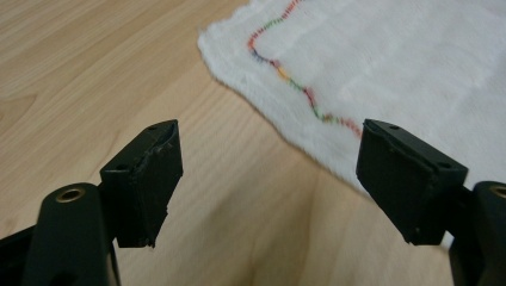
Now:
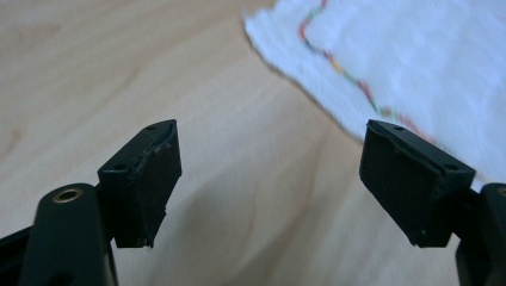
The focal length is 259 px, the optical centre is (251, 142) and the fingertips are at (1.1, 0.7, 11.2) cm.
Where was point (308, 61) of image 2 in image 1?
[252, 71]
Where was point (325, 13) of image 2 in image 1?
[284, 23]
